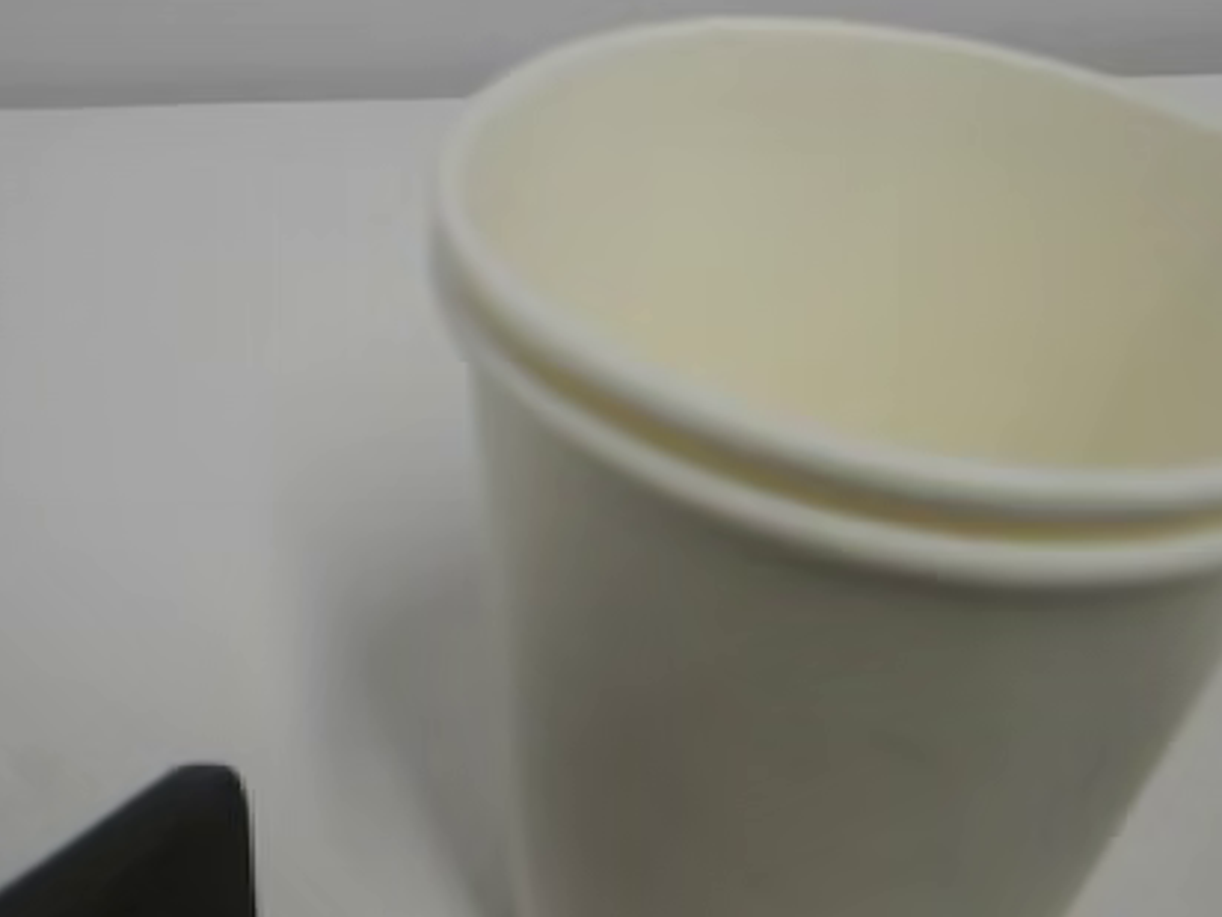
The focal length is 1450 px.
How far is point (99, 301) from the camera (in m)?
0.237
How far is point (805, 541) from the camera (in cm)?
8.3
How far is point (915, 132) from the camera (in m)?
0.141
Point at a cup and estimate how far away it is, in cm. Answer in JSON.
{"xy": [920, 378], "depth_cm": 14.7}
